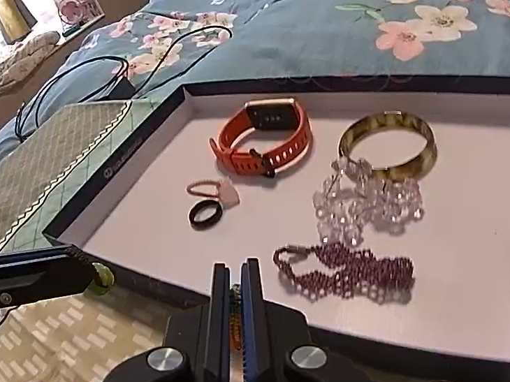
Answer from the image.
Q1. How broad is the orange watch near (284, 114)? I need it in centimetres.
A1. About 6.9 centimetres, judging by the image.

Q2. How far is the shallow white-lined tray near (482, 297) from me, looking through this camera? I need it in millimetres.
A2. The depth is 164 millimetres.

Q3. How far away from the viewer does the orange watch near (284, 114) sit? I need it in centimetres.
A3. It's 30.7 centimetres away.

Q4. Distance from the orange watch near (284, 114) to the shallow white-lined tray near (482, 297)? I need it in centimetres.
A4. Estimated: 18.9 centimetres.

